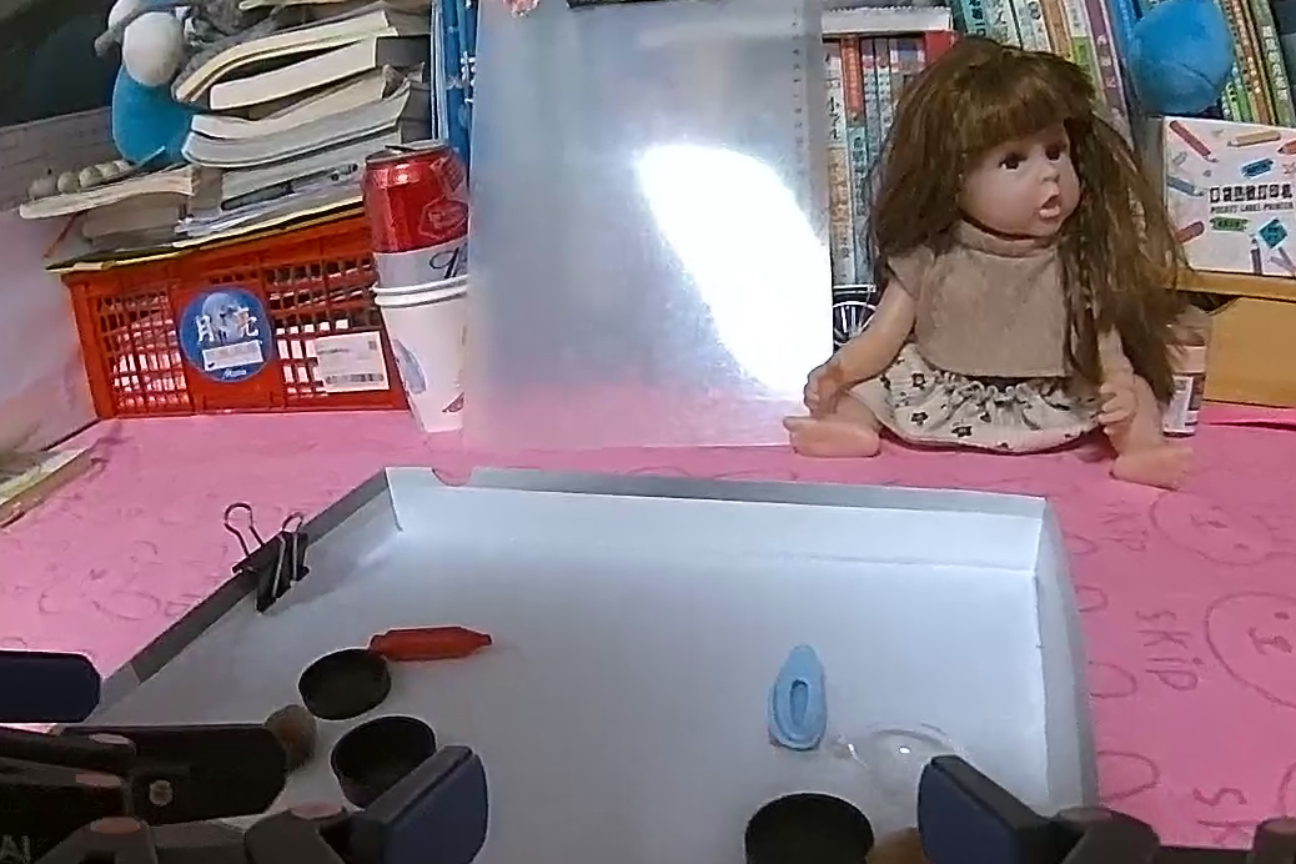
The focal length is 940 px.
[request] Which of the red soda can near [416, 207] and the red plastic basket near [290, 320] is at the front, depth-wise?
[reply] The red soda can.
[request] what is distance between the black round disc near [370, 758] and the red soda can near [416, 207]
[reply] 36.8 cm.
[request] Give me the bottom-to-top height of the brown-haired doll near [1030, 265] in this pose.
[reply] 20.1 cm.
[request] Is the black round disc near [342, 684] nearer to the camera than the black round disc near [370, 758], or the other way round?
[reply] The black round disc near [370, 758].
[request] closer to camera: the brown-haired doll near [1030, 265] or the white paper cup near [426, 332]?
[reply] The brown-haired doll.
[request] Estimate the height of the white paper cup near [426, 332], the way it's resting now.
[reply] 8.6 cm.
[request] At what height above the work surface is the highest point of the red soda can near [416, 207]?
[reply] 17.4 cm.
